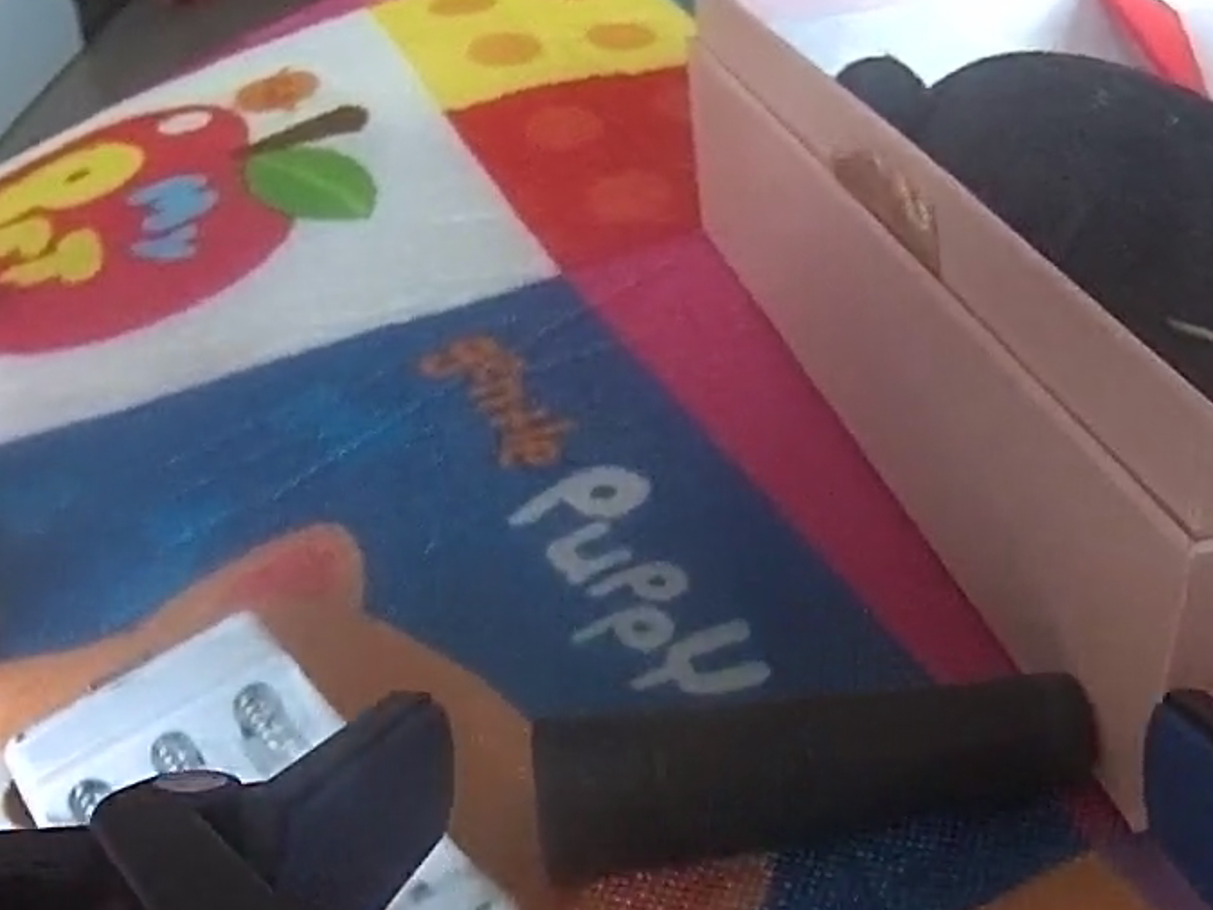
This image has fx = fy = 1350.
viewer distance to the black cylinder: 16.9 centimeters
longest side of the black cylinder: 7.5 centimeters
